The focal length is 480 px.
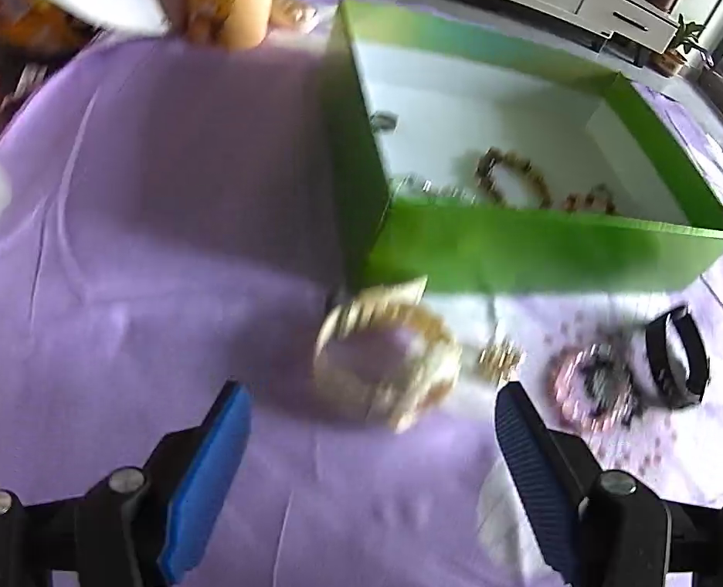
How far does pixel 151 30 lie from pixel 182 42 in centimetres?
5.8

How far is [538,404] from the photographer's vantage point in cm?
23.4

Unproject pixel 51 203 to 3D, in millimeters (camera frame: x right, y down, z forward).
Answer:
(-175, -48, 223)

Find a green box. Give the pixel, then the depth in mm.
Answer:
[526,249], 228 mm

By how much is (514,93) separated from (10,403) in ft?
1.399

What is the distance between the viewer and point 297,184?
10.83 inches

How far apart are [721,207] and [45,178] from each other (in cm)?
45.8

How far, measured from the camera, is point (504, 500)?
0.658ft

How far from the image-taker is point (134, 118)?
0.274 metres

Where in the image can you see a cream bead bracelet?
[387,364]

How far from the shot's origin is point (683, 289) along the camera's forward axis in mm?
314

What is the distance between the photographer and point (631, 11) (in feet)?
5.347

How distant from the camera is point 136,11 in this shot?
0.902 feet

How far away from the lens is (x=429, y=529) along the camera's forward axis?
0.611ft

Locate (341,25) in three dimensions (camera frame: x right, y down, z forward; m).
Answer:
(-0.013, -0.171, 0.270)

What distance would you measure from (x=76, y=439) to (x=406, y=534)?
0.474 feet

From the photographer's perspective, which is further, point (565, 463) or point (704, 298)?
point (704, 298)

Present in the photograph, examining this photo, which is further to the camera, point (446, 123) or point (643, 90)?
point (643, 90)

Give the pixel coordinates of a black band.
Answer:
[677,357]

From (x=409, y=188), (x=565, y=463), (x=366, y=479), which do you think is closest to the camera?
(x=565, y=463)
